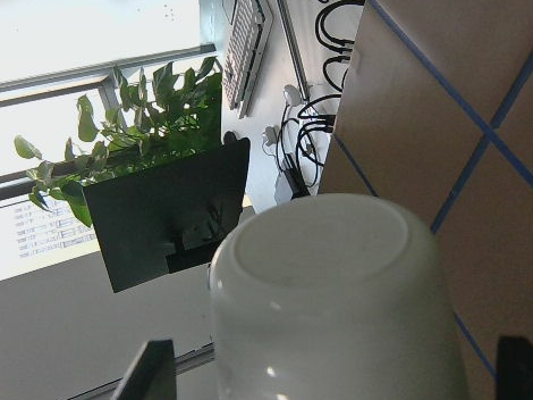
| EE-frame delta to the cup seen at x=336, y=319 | 0.000 metres right; 0.016 metres up; 0.015 metres back |
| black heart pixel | not in the image |
